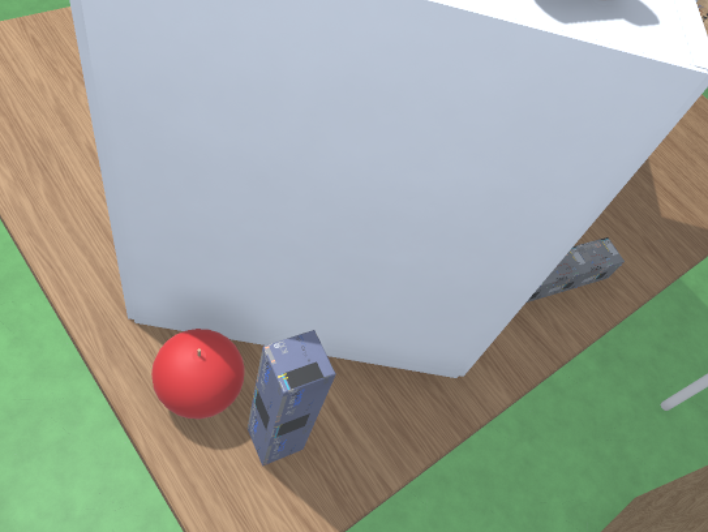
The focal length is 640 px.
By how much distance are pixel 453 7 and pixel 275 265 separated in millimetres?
269

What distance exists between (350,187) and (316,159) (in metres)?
0.033

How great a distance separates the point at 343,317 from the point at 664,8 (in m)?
0.352

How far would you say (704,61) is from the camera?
13.84 inches

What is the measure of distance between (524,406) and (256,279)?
4.363ft

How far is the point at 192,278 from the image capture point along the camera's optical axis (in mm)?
562

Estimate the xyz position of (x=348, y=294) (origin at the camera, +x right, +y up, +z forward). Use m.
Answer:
(-0.005, -0.025, 0.560)

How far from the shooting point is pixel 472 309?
0.563 meters

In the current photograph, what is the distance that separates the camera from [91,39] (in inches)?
14.49

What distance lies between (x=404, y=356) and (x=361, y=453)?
10.5 centimetres

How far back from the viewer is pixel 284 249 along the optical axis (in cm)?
51.5

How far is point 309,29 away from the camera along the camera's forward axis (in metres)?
0.349

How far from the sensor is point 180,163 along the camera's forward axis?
1.458ft

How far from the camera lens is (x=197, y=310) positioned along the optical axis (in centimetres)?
60.8

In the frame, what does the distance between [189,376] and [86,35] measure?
0.284 meters

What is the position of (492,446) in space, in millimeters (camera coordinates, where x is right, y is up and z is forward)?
(356, -466, 1625)

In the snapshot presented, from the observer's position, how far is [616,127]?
0.382 metres

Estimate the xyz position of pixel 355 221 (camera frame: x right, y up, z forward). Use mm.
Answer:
(1, 33, 477)
